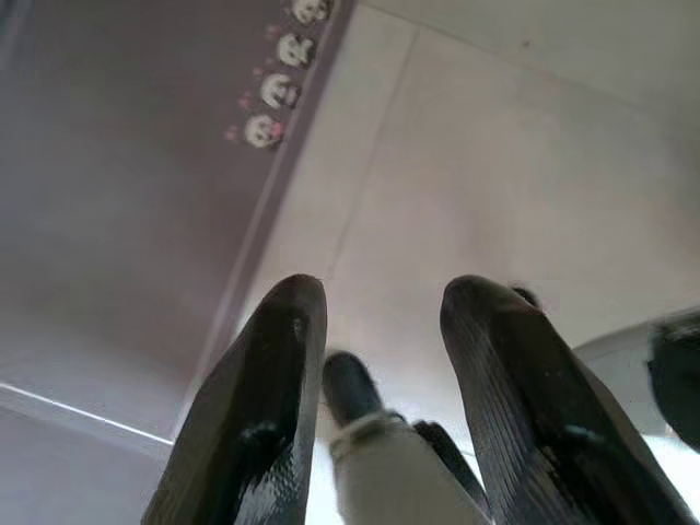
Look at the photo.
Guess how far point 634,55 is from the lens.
approx. 0.827 meters

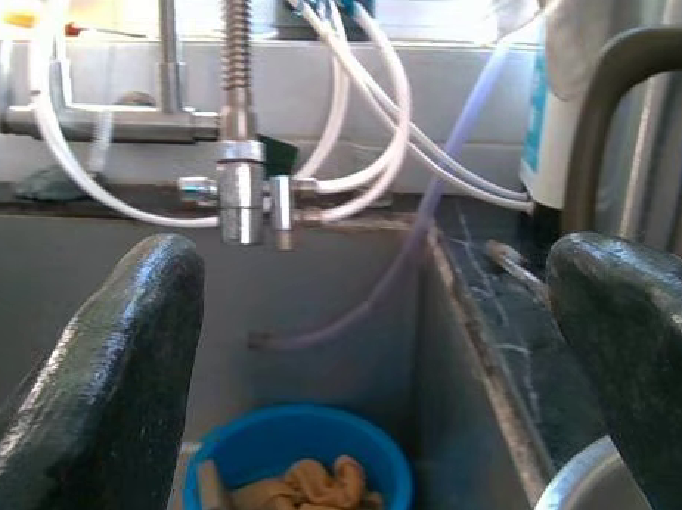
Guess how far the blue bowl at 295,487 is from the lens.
approx. 0.473 meters

